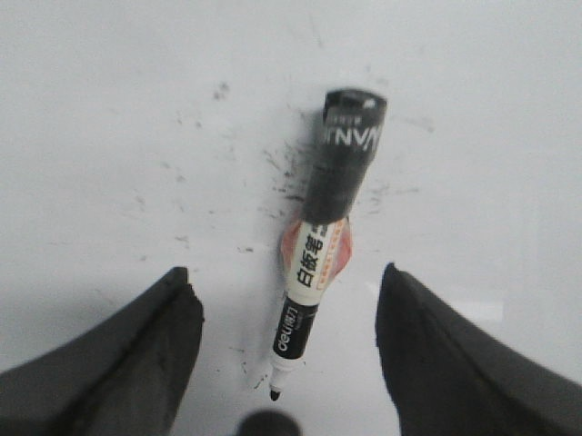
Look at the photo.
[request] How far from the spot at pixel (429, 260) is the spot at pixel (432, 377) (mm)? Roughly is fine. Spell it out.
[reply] One hundred twenty-one millimetres.
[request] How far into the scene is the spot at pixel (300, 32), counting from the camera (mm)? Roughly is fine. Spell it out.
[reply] One hundred sixty-four millimetres.
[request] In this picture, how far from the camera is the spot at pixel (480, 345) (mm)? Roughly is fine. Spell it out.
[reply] Eighty millimetres.
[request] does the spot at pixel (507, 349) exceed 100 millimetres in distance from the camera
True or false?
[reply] False.
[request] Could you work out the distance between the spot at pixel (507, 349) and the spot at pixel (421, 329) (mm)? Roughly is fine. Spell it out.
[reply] Eighteen millimetres.
